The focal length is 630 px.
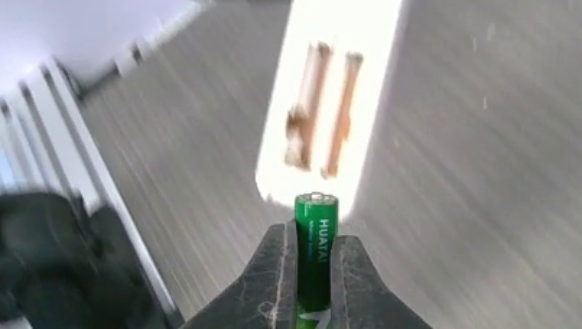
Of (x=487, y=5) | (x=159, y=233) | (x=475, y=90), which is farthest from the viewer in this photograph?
(x=159, y=233)

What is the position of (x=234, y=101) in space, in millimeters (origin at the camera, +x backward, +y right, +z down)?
(-573, -50, -57)

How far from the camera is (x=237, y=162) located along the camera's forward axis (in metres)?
0.539

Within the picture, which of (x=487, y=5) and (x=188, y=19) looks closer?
(x=487, y=5)

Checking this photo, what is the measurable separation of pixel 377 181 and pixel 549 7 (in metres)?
0.194

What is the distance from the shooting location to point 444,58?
501 mm

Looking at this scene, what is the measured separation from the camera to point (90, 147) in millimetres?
619

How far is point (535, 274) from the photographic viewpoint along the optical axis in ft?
1.307

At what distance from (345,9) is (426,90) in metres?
0.304

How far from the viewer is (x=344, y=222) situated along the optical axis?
0.472 metres

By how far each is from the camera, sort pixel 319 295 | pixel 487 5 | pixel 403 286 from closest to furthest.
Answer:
1. pixel 319 295
2. pixel 403 286
3. pixel 487 5

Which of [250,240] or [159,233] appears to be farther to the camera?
[159,233]

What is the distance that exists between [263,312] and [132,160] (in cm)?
51.9

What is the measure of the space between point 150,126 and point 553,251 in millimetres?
378

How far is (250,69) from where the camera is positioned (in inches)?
22.91

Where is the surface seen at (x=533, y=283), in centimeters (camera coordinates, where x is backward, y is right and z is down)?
(-39.7, 15.9, 7.8)

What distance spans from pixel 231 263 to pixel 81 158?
0.213 m

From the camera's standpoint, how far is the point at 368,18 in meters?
0.203

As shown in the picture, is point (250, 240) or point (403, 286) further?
point (250, 240)

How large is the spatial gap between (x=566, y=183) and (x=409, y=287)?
13.0 centimetres

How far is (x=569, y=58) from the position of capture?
455 millimetres

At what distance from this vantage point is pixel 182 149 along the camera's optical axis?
57.2 cm

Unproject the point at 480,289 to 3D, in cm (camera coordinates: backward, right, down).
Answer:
(-40.9, 12.7, 8.4)
